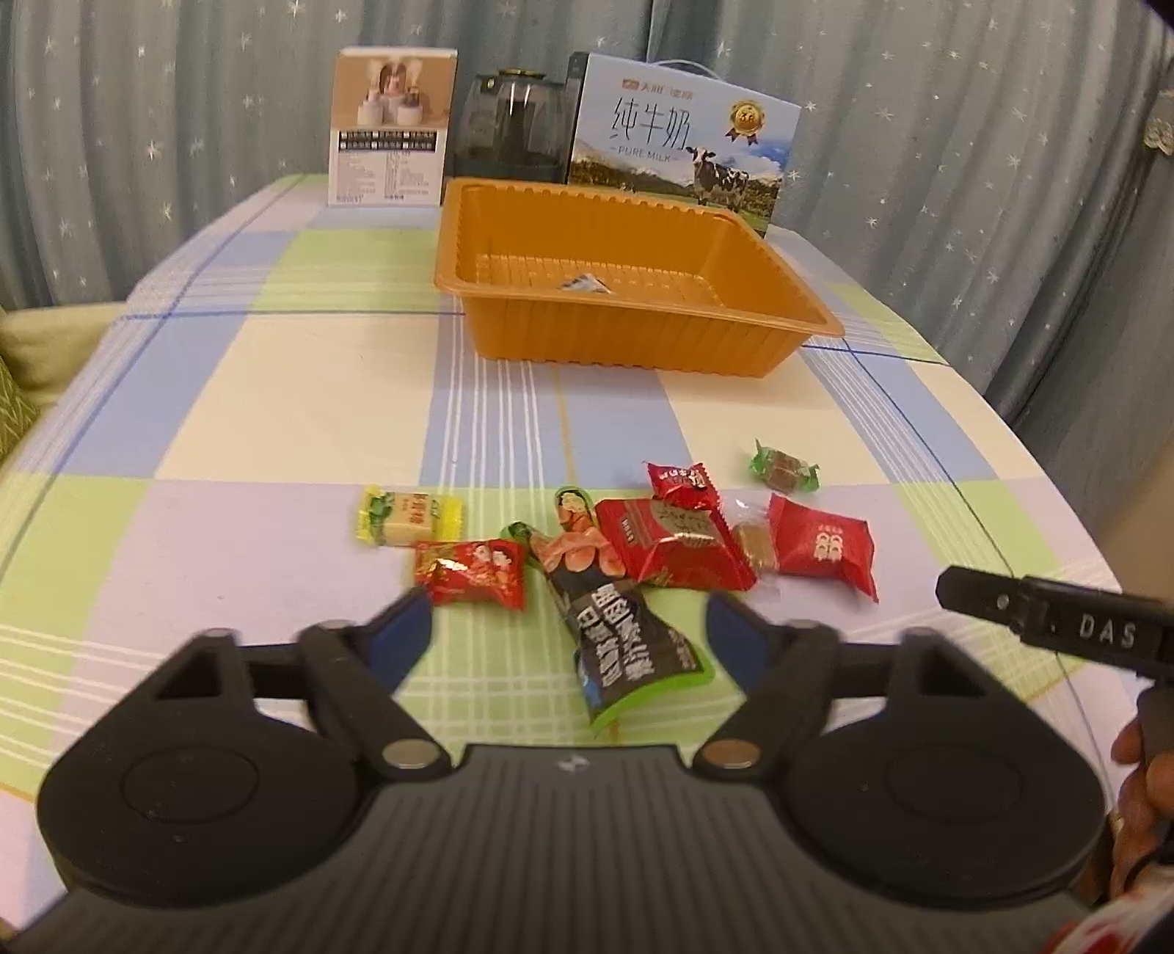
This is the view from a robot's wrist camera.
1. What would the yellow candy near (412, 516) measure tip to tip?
About 4.7 cm.
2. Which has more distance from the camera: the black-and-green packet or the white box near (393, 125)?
The white box.
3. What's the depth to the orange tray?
About 33.5 cm.
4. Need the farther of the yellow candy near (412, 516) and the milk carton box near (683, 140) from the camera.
The milk carton box.
